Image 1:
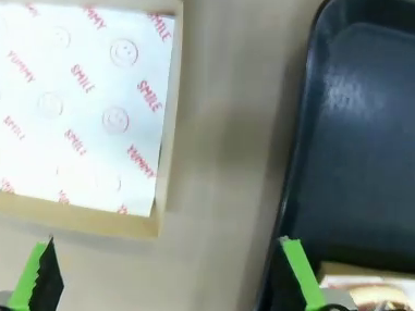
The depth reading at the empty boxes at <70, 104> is 24.2 cm.
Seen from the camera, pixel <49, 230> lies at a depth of 27.5 cm.
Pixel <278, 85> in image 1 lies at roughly 23.3 cm from the camera.
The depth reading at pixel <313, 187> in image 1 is 25.1 cm.
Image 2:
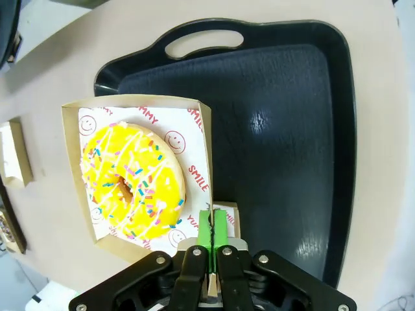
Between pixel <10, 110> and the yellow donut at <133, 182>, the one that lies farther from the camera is pixel <10, 110>.
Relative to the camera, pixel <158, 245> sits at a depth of 18.0 cm.
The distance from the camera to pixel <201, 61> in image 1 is 23.0 cm.
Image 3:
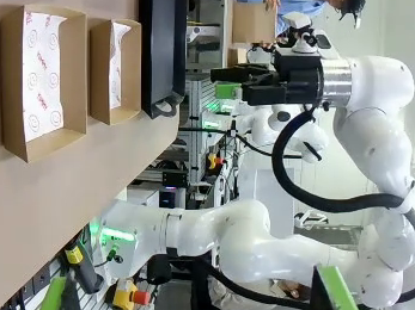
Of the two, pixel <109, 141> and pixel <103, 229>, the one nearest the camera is pixel <109, 141>.
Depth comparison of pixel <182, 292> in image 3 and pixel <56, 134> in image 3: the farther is pixel <182, 292> in image 3.
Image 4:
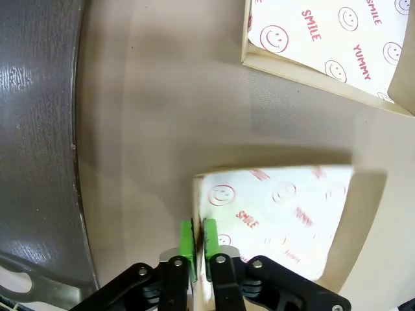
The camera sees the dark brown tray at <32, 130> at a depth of 13.3 cm.
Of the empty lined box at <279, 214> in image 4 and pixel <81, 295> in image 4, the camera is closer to the empty lined box at <279, 214> in image 4.
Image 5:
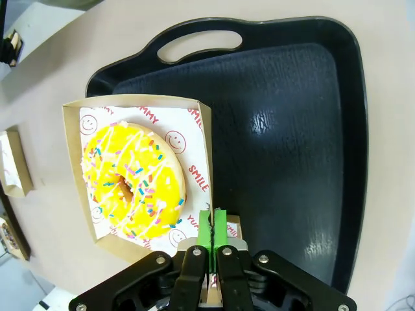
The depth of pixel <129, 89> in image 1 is 23.6 cm.
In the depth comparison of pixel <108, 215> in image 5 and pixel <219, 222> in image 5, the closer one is pixel <219, 222> in image 5.
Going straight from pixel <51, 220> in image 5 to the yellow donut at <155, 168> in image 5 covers 41.0 cm.
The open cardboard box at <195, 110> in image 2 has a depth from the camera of 14.0 cm.
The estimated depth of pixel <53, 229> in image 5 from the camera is 41.4 cm.
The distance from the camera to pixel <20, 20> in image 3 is 35.1 cm.
